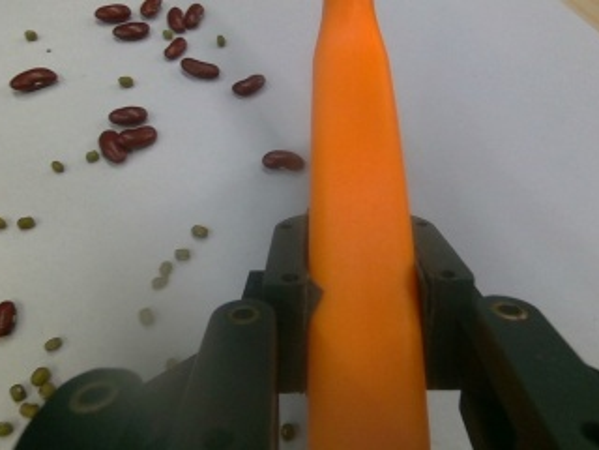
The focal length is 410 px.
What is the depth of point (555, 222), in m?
0.179
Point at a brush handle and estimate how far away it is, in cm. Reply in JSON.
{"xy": [360, 216], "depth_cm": 8.1}
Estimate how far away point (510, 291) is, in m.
0.160
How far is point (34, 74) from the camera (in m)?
0.167
